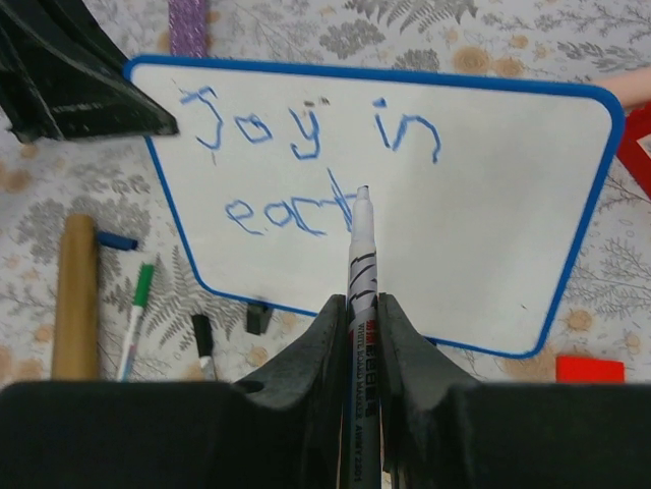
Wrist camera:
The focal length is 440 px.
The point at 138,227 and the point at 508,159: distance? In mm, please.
About 380 millimetres, straight-line.
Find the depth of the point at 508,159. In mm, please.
I'd estimate 236 millimetres.
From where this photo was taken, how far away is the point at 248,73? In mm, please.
About 266 millimetres from the camera.
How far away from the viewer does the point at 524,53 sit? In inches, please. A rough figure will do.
Somewhere near 18 inches.
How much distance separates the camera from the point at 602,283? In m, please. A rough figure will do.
0.37 metres from the camera.
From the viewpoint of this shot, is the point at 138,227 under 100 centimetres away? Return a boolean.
True
